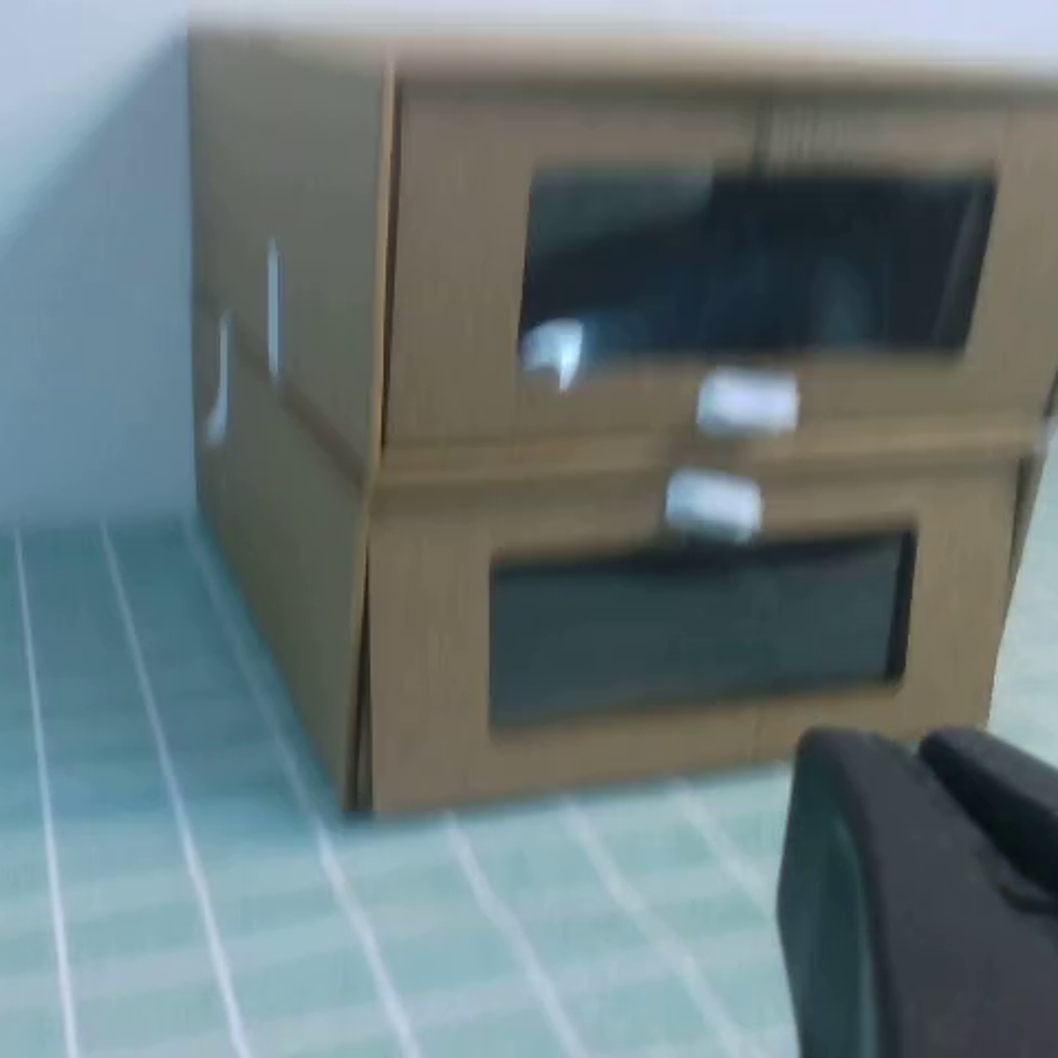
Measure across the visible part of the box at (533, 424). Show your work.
Physical size ~ 40.7 cm
Endpoints: (196, 418), (1047, 435)
Size in pixels = sqrt((1047 - 196)**2 + (435 - 418)**2) = 851 px
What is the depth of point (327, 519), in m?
0.488
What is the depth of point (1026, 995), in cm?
7.5
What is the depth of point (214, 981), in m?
0.403
